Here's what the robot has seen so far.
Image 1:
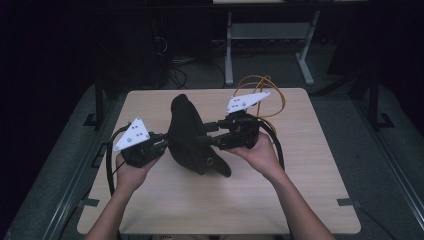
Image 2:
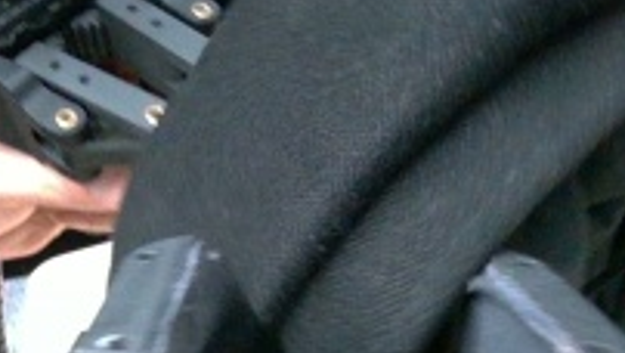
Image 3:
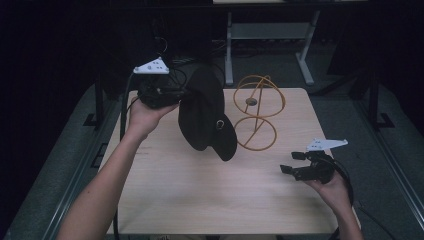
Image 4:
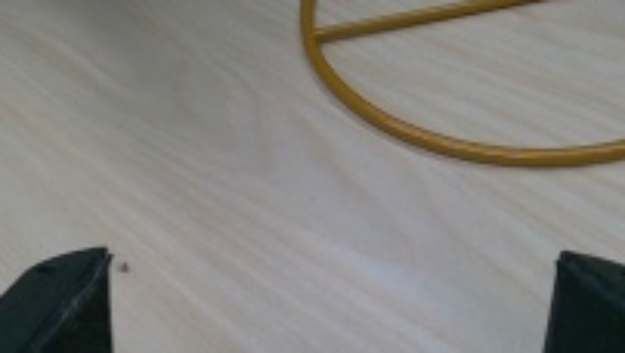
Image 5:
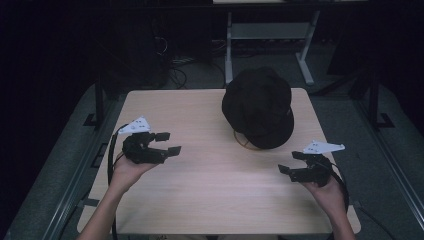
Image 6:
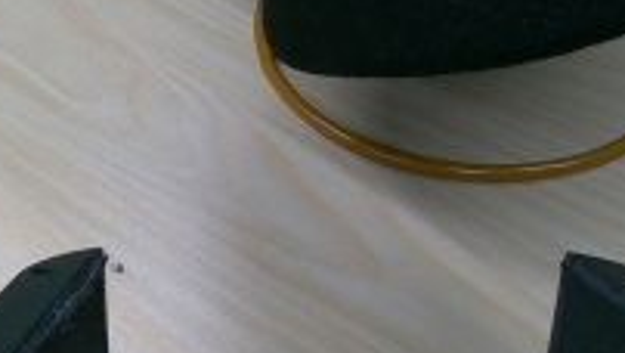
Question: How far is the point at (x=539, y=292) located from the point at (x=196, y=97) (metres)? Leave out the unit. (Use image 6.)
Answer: 0.131

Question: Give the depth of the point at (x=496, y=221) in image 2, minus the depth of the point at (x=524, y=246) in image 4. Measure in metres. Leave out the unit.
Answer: -0.100

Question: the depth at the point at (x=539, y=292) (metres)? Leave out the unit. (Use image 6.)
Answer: 0.189

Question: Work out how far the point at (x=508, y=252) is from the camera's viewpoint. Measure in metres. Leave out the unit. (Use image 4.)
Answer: 0.190

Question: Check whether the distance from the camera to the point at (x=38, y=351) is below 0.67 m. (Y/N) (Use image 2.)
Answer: Y

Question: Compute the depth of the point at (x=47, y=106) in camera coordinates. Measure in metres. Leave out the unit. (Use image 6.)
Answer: 0.238

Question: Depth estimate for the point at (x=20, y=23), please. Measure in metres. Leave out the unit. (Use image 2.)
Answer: 0.195

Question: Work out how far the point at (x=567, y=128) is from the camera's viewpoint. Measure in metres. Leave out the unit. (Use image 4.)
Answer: 0.217

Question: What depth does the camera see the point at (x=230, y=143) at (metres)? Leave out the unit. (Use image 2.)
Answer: 0.122

